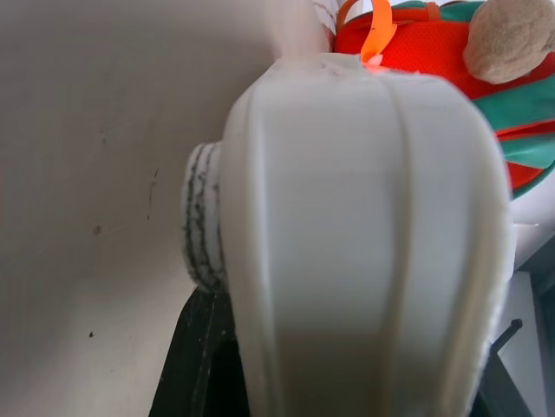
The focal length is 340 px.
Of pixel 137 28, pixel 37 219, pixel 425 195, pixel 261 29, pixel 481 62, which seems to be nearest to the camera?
pixel 425 195

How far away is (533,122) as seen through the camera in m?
0.32

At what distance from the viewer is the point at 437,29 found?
0.34 metres

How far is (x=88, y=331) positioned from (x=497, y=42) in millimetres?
358

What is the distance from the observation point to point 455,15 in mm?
343

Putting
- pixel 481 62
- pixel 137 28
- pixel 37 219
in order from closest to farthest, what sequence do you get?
pixel 37 219 < pixel 137 28 < pixel 481 62

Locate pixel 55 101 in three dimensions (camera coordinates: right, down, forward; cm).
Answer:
(-4.8, -2.3, 7.3)

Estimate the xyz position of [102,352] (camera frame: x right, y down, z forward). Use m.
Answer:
(-0.046, 0.038, 0.090)

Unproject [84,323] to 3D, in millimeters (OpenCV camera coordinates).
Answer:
(-48, 28, 84)

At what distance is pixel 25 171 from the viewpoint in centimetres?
6.8

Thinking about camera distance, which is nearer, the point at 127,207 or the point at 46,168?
the point at 46,168

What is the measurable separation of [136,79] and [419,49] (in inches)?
13.40

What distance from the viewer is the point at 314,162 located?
5.0 centimetres

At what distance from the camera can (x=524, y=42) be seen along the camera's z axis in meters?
0.28

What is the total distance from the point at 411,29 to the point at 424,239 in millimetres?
374

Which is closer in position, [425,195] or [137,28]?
[425,195]

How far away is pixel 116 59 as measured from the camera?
0.09 metres

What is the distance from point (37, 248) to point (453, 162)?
0.266 ft

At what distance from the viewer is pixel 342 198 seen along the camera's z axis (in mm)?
49

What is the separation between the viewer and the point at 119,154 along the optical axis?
0.09 m

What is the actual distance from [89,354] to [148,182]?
49 millimetres

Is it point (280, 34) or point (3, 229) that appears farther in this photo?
point (280, 34)
